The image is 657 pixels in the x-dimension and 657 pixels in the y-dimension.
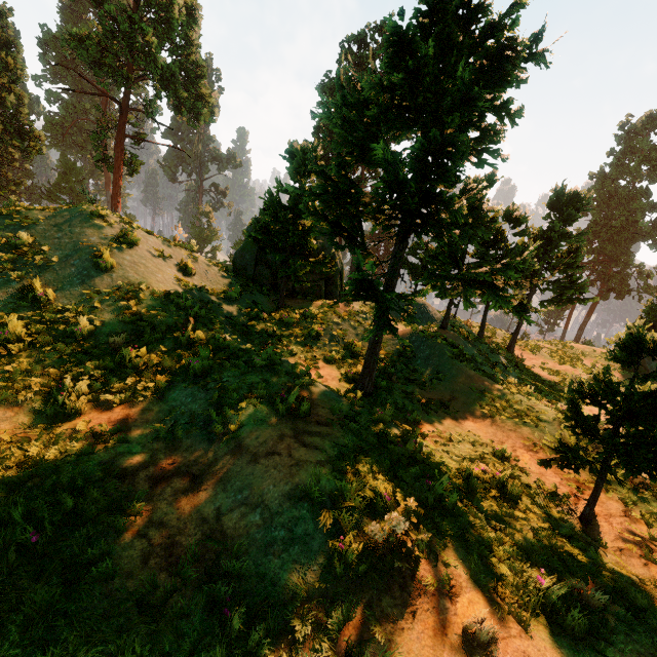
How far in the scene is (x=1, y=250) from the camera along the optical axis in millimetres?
8617

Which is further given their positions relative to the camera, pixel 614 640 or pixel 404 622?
pixel 614 640

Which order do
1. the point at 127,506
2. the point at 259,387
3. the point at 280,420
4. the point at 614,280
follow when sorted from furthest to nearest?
the point at 614,280
the point at 259,387
the point at 280,420
the point at 127,506

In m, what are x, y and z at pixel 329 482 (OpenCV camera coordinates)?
(0.01, 2.17, 4.62)

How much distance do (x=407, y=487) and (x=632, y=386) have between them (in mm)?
3995

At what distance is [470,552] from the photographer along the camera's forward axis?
4.52m

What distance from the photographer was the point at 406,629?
11.4 feet

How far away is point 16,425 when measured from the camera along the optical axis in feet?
17.6

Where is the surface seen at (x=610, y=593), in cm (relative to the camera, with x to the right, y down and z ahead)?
(397, 374, 463)

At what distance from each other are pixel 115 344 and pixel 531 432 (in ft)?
34.2

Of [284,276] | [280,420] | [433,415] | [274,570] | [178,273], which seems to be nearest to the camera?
[274,570]

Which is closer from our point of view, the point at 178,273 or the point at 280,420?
the point at 280,420

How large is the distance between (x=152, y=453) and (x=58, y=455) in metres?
1.29

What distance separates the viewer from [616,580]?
15.9 feet

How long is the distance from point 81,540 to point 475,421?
8852mm

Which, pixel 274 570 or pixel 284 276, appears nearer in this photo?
pixel 274 570

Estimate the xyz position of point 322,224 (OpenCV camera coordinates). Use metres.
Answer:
(-0.17, -3.11, 9.80)

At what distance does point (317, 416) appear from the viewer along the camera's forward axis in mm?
6414

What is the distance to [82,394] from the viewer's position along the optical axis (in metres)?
6.16

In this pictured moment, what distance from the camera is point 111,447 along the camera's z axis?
209 inches

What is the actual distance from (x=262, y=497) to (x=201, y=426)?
6.66 ft

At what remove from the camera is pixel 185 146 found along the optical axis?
250ft

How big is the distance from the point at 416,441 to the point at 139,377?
19.7 feet
